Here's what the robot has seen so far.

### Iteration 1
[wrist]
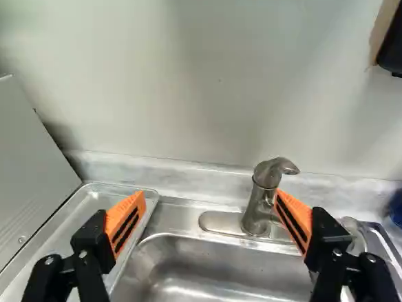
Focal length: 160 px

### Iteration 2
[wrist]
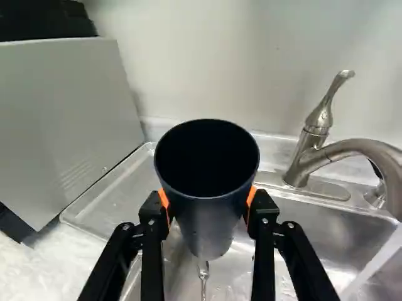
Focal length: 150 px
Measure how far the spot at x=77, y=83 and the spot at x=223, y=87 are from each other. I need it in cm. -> 33 cm.
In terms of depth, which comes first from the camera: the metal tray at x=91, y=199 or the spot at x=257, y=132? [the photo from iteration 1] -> The spot at x=257, y=132.
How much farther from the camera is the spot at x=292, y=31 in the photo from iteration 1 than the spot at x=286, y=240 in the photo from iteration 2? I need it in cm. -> 14 cm.
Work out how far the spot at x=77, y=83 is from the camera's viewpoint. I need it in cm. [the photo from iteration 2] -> 30 cm.
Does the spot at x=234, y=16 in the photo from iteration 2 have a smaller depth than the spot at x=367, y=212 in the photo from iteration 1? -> Yep.
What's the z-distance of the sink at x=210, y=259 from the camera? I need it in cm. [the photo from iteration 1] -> 40 cm.
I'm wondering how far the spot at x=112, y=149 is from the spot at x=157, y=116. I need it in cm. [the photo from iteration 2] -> 20 cm.
